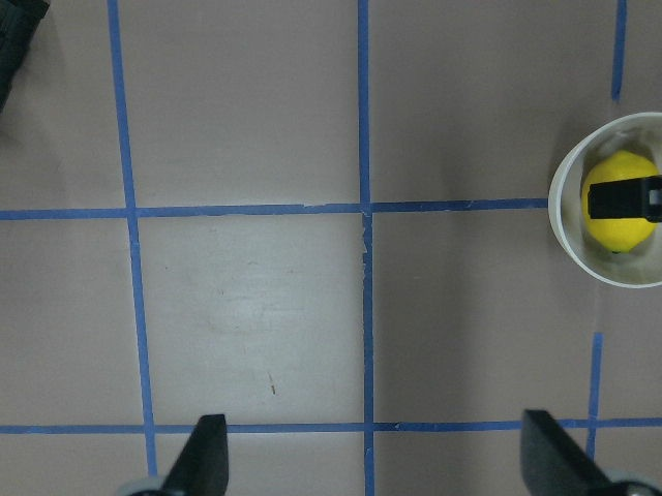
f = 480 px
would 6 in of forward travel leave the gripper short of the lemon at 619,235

yes

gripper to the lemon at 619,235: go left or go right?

Right, I think.

